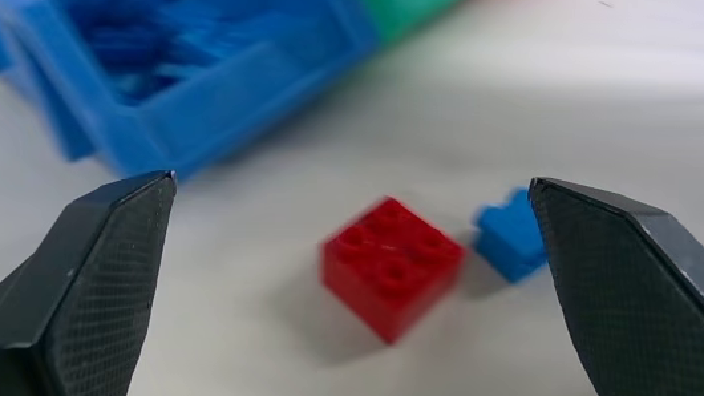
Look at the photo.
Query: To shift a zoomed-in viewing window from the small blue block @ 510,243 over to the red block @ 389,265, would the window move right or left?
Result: left
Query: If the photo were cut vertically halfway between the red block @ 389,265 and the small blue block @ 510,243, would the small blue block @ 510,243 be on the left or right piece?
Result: right
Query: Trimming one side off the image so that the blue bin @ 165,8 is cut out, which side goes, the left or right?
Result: left
